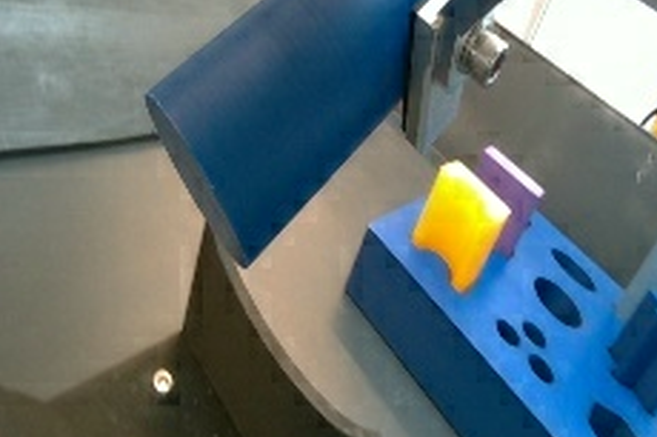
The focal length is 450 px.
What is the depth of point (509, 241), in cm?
37.5
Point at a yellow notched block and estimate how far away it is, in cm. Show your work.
Location: (464, 218)
Opposite edges: (424, 209), (493, 243)
Size in the image = sqrt((493 - 424)^2 + (243 - 209)^2) = 77 px
True size ≈ 5.3 cm
Depth = focal length * true size / size in the image = 450 * 5.3 / 77 = 31.0 cm
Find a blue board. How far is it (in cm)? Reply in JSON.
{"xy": [518, 367], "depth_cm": 28.9}
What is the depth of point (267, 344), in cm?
21.2
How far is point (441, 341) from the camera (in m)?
0.300
